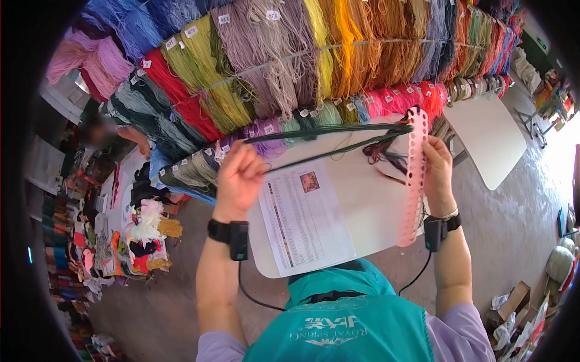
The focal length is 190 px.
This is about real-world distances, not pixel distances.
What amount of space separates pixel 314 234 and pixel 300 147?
0.261m

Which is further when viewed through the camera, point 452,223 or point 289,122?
point 289,122

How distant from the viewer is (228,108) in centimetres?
42.0

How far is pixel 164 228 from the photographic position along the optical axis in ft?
3.200

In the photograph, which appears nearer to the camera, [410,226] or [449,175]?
[449,175]

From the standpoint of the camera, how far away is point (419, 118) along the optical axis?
0.315m

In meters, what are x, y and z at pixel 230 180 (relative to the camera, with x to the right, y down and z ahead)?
(-0.127, -0.009, 0.300)

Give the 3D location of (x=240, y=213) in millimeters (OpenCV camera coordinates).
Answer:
(-116, 49, 315)

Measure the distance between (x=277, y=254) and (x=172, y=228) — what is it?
1.048 meters

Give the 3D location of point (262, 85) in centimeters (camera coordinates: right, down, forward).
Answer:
(-10.2, -24.2, 39.3)

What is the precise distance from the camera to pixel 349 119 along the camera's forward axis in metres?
0.530

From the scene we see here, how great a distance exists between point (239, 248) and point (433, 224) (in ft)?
1.146

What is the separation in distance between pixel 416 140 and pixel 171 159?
70.5cm

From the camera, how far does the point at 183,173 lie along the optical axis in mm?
522

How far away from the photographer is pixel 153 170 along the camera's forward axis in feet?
1.659

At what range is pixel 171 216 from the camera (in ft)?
5.608

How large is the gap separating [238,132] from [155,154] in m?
0.350

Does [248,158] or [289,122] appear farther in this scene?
[289,122]

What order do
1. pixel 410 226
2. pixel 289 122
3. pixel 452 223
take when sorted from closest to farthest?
pixel 452 223
pixel 410 226
pixel 289 122

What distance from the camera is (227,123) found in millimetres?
474

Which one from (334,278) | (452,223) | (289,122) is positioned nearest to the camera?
(452,223)

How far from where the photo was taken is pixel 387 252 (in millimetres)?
1342

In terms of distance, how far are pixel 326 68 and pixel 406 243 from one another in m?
0.453
